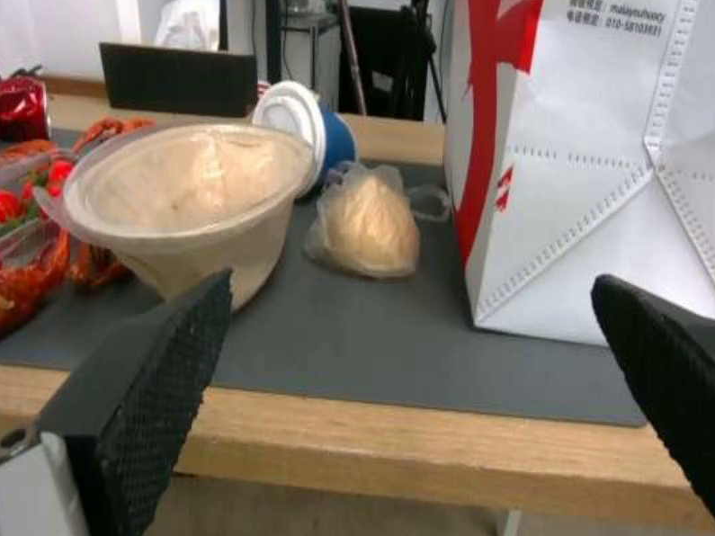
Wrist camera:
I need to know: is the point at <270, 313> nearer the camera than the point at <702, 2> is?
No.
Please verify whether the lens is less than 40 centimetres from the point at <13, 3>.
No.
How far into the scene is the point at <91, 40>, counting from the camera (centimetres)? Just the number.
78.4
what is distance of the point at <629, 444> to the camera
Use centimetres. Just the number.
22.4
